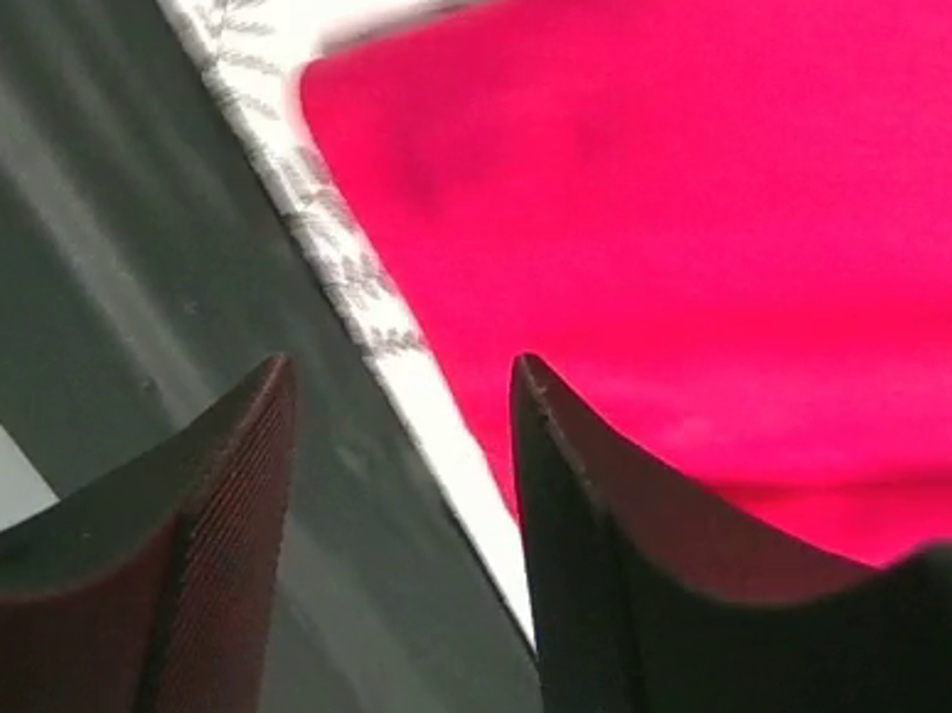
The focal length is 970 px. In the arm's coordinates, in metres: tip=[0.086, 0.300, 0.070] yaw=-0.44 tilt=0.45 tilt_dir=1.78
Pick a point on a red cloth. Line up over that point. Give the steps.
Red cloth: at (820, 175)
Where the gripper would land: (480, 214)
Offset right in the image ≈ 0.060 m
Offset up in the image ≈ 0.020 m
Image right, in the arm's axes = (cos(yaw), sin(yaw)) = (cos(-0.44), sin(-0.44)) = (0.905, -0.426)
Image up, in the arm's axes = (-sin(yaw), cos(yaw)) = (0.426, 0.905)
Move = offset right × image right + offset up × image up = 0.060 × (0.905, -0.426) + 0.020 × (0.426, 0.905) = (0.063, -0.007) m
Goal = tip + move = (0.086, 0.300) + (0.063, -0.007) = (0.149, 0.293) m
Length of the move = √(0.063² + (-0.007)²) = 0.063 m
Lined up already (within 0.02 m)? 0.063 ≥ 0.02, so no
